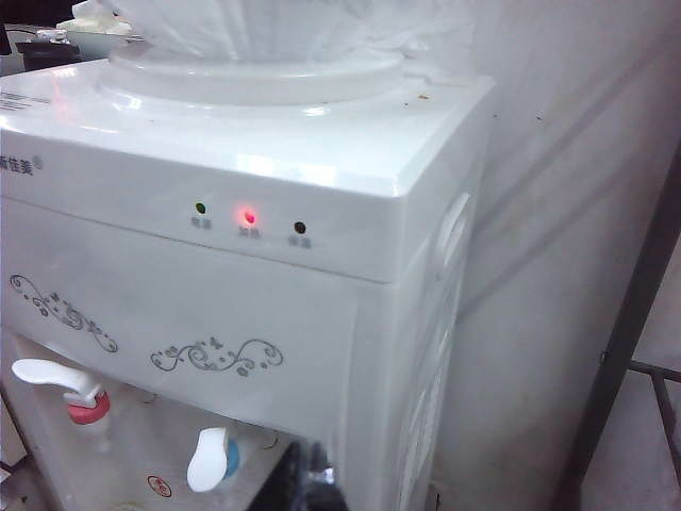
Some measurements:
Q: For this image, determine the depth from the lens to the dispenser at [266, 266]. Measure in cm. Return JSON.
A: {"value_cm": 21.5}
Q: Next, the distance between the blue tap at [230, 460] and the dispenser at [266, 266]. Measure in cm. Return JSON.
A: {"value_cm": 13.9}
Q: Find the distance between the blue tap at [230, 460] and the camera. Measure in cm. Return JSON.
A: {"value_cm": 28.5}
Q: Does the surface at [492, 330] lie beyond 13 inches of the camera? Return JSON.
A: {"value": true}
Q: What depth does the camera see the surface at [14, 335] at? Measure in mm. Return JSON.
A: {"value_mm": 328}
